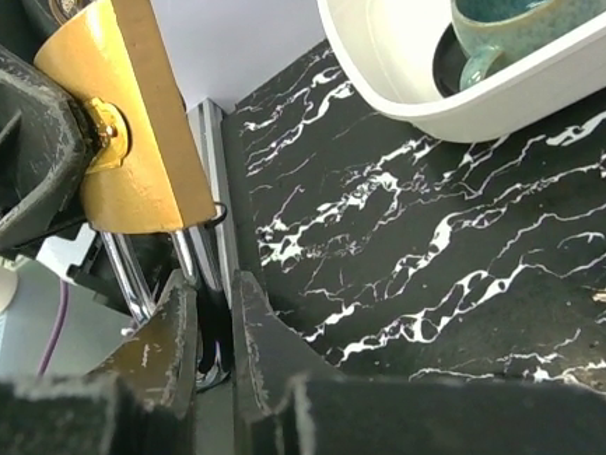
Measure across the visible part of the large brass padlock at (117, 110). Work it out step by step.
Physical size ≈ 5.1 cm
Opposite edges: (85, 9), (156, 231)
Size in the image = sqrt((156 - 85)^2 + (231 - 9)^2) = 233 px
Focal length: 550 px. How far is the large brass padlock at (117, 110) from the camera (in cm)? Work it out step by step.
Distance = focal length * physical size / size in the image = 550 * 5.1 / 233 = 12.0 cm
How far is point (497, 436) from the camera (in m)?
0.032
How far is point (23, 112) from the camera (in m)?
0.158
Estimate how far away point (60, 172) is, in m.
0.139
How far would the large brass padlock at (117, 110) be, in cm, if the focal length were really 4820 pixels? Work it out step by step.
Distance = focal length * physical size / size in the image = 4820 * 5.1 / 233 = 105.5 cm
